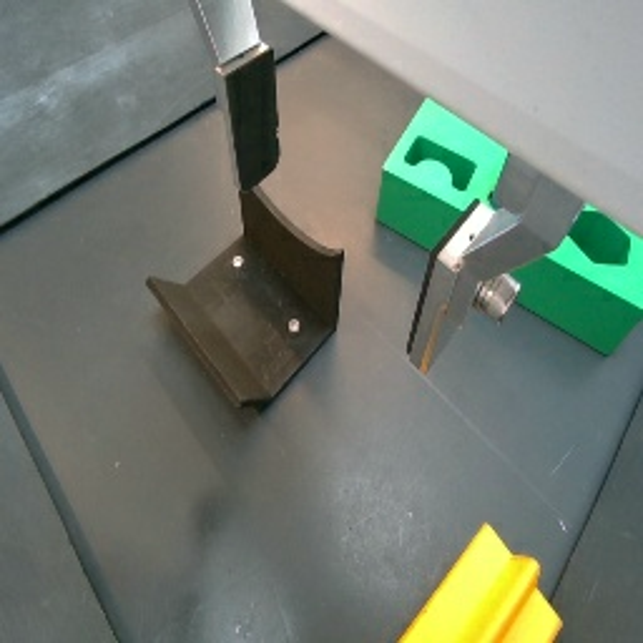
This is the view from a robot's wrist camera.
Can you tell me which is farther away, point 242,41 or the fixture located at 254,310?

The fixture located at 254,310

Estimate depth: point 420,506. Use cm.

Approx. 27.8 centimetres

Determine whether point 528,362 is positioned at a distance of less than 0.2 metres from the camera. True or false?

False

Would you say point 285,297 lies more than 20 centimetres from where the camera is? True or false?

True

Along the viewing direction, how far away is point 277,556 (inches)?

Approx. 10.3 inches

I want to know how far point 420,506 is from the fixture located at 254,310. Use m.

Approx. 0.178 metres

